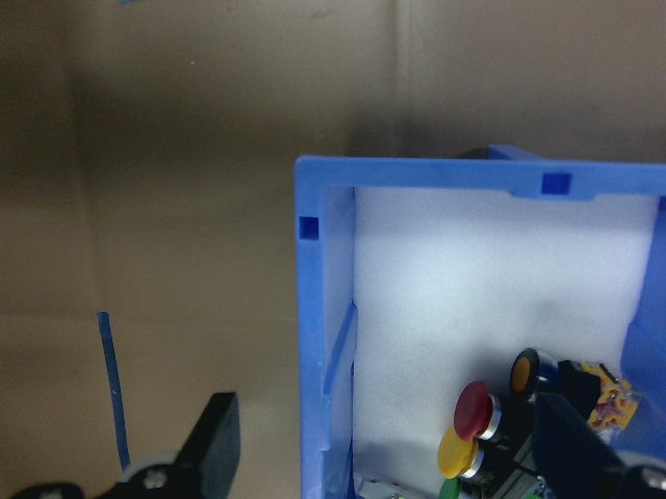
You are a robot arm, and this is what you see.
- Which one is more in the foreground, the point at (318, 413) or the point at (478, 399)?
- The point at (318, 413)
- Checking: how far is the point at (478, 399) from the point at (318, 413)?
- 13.9 cm
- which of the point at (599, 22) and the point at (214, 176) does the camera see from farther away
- The point at (214, 176)
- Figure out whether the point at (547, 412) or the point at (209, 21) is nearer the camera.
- The point at (547, 412)
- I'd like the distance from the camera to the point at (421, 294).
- 33.3 cm
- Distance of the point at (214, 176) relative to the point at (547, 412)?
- 28.6 cm
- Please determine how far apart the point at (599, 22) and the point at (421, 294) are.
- 20.1 cm
